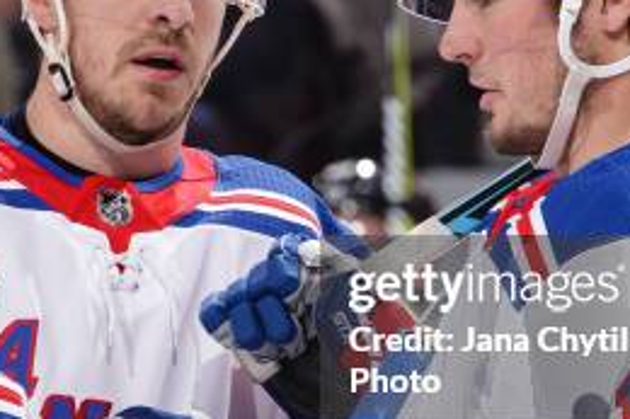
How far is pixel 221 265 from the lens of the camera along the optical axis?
5445 millimetres

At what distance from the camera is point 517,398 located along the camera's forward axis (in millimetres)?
4195

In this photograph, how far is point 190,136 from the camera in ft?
35.6

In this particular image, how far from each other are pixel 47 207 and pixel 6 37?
5851mm

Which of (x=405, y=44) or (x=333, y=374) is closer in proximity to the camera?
(x=333, y=374)

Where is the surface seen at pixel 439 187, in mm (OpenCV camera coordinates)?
(268, -47, 10667)

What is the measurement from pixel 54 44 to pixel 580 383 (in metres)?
1.51

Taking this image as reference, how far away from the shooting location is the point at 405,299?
4.95 meters

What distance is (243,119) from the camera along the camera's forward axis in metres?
10.9

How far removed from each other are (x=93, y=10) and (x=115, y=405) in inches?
18.9

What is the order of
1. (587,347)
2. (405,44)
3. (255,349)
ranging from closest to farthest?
1. (587,347)
2. (255,349)
3. (405,44)

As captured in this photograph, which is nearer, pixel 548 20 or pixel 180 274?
pixel 548 20

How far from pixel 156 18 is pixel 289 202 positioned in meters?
0.29

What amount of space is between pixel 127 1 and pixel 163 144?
19 centimetres

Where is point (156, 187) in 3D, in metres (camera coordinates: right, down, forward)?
(-0.18, -0.02, 5.53)

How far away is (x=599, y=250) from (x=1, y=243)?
1.31 meters

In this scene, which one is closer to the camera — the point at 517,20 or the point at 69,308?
the point at 517,20

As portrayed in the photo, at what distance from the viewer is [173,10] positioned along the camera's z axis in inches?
213

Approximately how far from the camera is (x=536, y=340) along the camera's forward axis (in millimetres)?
4226

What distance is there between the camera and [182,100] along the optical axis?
18.1ft

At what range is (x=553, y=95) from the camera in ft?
14.5

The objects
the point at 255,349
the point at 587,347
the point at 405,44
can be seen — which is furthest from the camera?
the point at 405,44

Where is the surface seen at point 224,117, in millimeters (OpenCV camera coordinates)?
(-200, -202, 10919)
